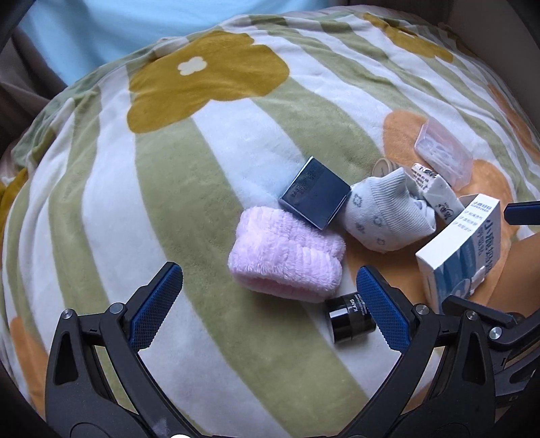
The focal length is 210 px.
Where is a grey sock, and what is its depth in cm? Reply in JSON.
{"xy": [384, 212], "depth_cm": 12.5}
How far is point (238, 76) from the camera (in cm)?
23.4
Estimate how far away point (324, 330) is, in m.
0.128
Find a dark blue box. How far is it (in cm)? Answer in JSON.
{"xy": [316, 199], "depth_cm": 13.9}
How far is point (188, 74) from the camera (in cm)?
23.6
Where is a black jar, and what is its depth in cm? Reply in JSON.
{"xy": [351, 318], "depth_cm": 11.7}
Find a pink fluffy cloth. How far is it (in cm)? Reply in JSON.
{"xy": [286, 262], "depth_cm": 11.9}
